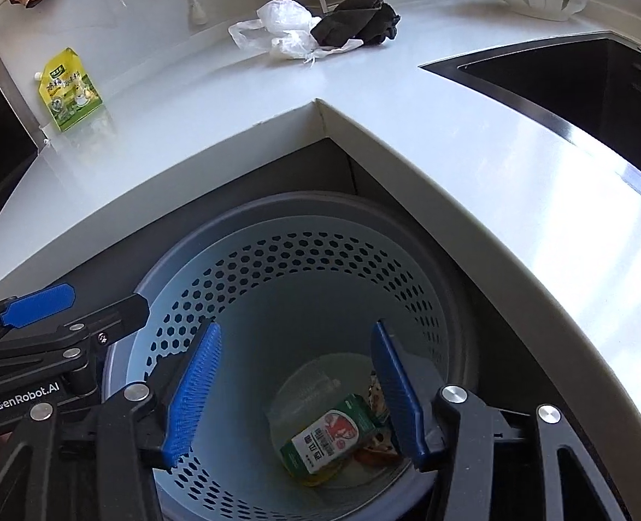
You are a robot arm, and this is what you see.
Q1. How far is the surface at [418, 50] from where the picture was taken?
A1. Roughly 275 millimeters.

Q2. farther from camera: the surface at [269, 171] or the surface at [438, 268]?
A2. The surface at [269, 171].

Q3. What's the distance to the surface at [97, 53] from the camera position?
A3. Roughly 524 millimeters.

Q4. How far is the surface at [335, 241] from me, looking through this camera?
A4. Roughly 288 millimeters.

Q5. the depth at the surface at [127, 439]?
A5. Roughly 56 millimeters.

